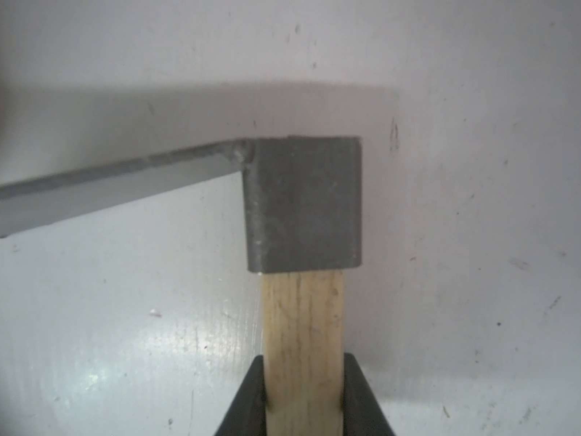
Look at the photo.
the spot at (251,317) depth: 9.4 cm
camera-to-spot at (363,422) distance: 6.2 cm
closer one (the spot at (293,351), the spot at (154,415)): the spot at (293,351)
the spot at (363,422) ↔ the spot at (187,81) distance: 10.9 cm
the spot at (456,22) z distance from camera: 8.7 cm
